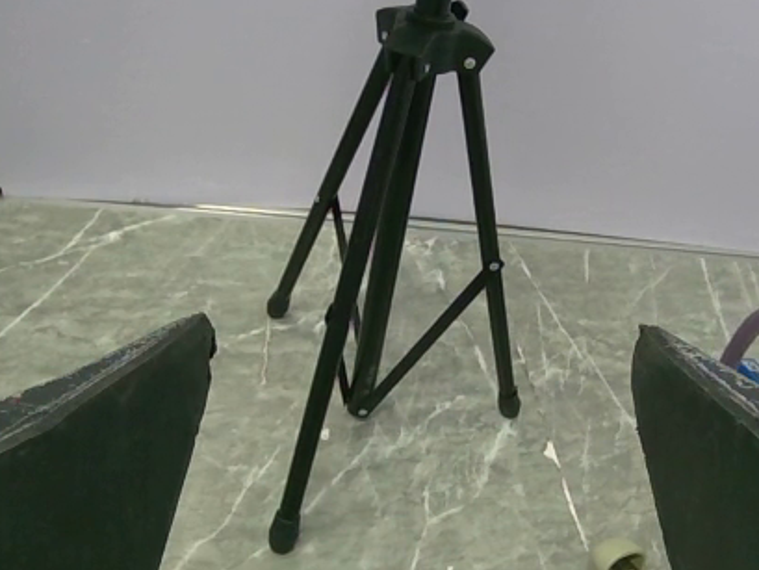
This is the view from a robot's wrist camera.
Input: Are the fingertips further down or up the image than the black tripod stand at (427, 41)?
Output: down
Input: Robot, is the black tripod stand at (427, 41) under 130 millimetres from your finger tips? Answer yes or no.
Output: no
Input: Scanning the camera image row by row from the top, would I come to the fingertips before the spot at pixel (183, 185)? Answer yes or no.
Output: no
